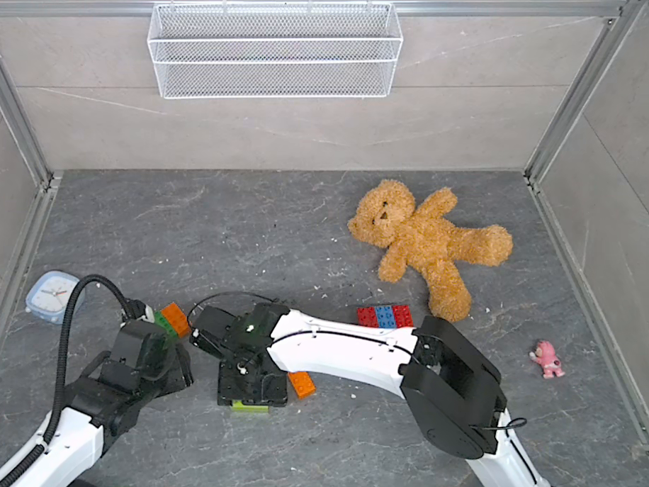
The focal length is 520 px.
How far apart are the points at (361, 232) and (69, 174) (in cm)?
70.3
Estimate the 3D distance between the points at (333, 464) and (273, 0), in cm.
78.5
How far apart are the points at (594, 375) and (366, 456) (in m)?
0.45
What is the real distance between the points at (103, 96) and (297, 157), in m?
0.46
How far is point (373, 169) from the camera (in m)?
1.25
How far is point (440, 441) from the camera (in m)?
0.54
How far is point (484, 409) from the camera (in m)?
0.54
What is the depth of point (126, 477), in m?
0.81
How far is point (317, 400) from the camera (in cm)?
88.9
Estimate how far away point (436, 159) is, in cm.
123.9
